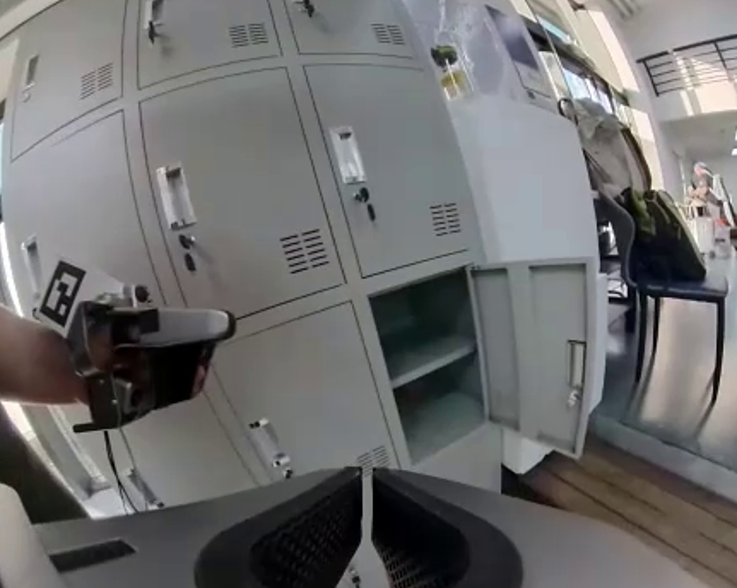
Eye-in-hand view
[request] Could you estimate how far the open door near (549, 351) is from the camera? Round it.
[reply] 42 centimetres.
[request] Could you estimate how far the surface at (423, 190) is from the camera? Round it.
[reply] 50 centimetres.
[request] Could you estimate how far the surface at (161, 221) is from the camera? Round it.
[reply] 34 centimetres.
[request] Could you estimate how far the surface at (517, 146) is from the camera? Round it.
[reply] 54 centimetres.
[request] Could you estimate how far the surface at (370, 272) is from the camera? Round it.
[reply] 47 centimetres.
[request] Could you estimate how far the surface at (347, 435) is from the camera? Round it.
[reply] 46 centimetres.
